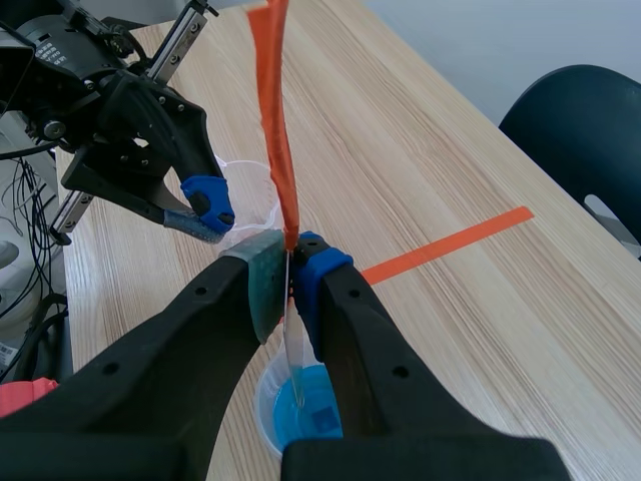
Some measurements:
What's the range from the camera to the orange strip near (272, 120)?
Looking through the camera, the orange strip near (272, 120) is about 96 millimetres away.

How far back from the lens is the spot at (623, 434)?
The distance between the camera and the spot at (623, 434) comes out to 341 millimetres.

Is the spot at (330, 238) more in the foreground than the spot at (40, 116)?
Nope.

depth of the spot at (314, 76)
The z-distance from the camera to the spot at (314, 76) is 654 millimetres.

